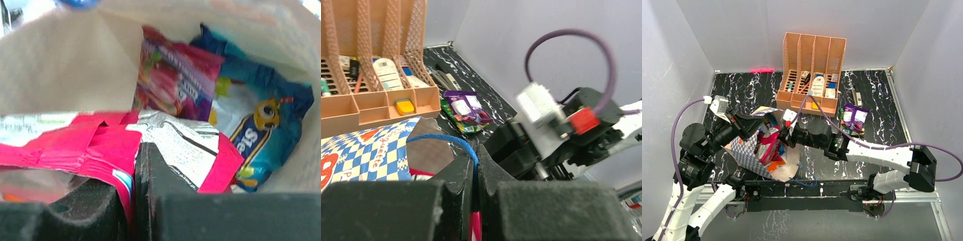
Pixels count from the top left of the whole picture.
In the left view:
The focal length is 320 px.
Estimate the camera's range to pixel (35, 228).
Answer: It's 3.6 centimetres away.
pixel (118, 194) or pixel (264, 224) nearer to camera
Answer: Closer: pixel (264, 224)
Say the depth of pixel (85, 231).
Answer: Its depth is about 4.9 centimetres.
How far is pixel (150, 152) from where the picture was taken?
Answer: Somewhere near 12.5 centimetres.
